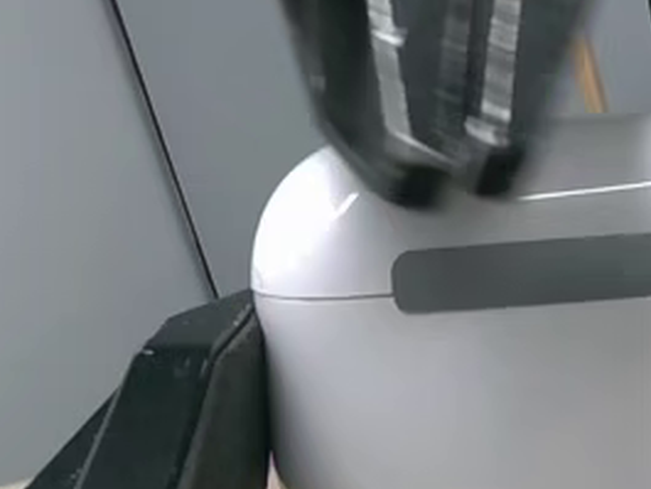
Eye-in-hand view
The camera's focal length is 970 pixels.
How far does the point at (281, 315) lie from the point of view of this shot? 3.5 inches
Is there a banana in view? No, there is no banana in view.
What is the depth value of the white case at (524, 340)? 3.3 inches
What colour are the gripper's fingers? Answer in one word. Black
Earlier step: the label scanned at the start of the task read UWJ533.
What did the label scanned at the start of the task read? It read UWJ533.
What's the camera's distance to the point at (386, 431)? 3.5 inches
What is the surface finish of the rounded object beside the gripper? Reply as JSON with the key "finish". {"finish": "glossy"}
